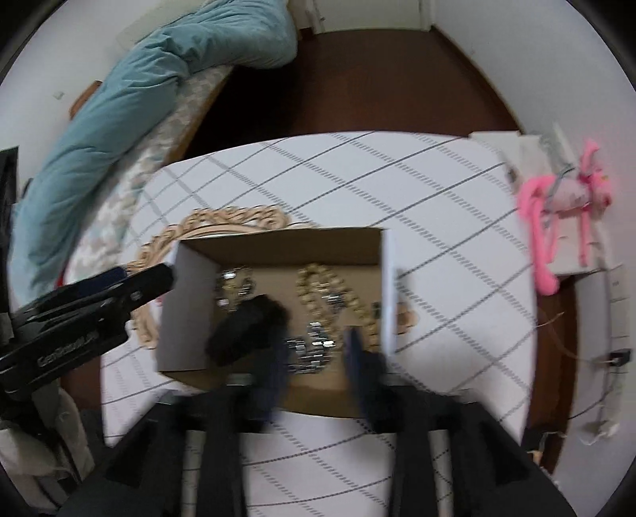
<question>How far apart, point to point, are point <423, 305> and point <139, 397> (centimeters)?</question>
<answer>Around 36.6 cm</answer>
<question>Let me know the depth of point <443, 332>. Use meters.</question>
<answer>Around 0.189 m</answer>
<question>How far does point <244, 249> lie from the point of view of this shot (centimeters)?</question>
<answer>Around 20.3 cm</answer>
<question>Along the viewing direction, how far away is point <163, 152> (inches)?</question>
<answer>Around 16.0 in</answer>
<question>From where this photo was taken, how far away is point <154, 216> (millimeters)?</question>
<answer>Around 317 mm</answer>
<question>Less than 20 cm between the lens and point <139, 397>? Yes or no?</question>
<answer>No</answer>
